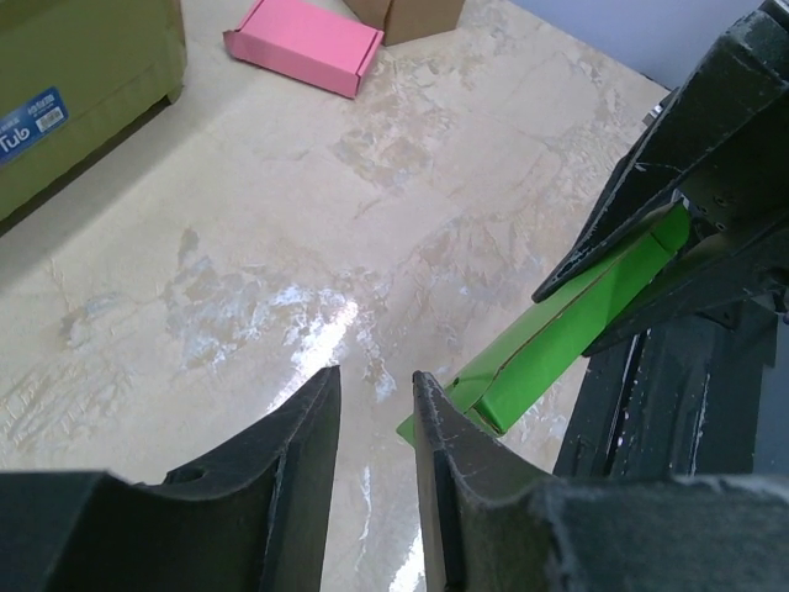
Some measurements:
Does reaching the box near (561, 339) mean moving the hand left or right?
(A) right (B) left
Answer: A
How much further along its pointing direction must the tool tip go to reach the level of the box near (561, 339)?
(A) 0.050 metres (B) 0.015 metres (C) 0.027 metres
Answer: C
